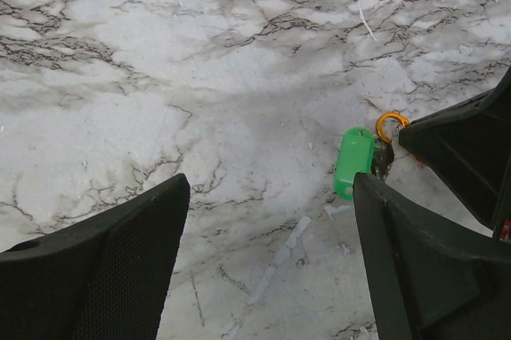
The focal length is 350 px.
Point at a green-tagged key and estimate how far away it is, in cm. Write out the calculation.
Pixel: (357, 146)
Endpoints: (347, 199), (361, 127)
Size in pixels = sqrt((361 - 347)**2 + (199 - 127)**2) = 73 px
True size ~ 4.9 cm
Distance from the camera = focal length * true size / size in pixels = 350 * 4.9 / 73 = 23.5 cm
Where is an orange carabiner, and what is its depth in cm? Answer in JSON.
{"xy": [390, 115], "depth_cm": 24.1}
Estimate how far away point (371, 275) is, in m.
0.121
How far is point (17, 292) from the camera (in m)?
0.054
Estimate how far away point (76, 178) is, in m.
0.204
